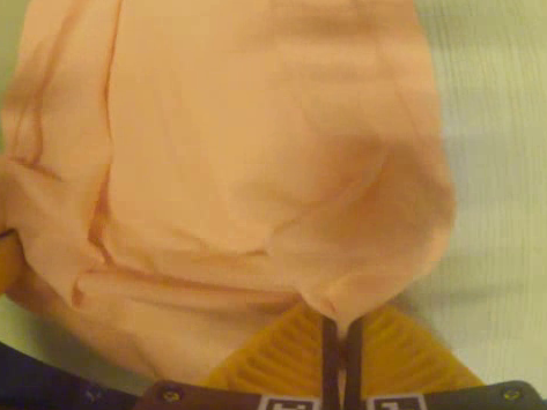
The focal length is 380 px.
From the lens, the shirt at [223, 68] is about 16.3 cm away.
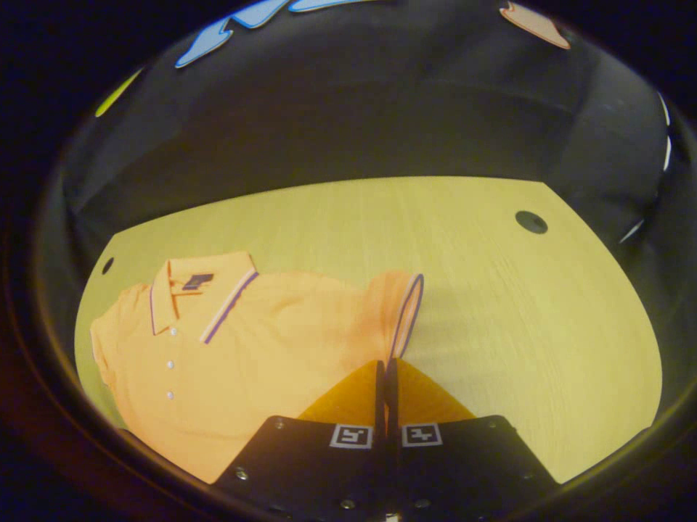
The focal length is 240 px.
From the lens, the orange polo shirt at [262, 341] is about 18.8 cm away.
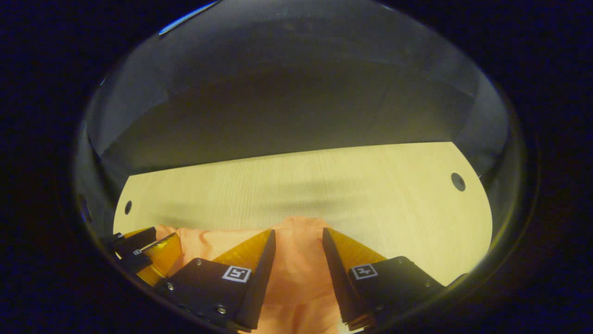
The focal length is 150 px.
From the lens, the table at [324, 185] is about 26.5 cm away.
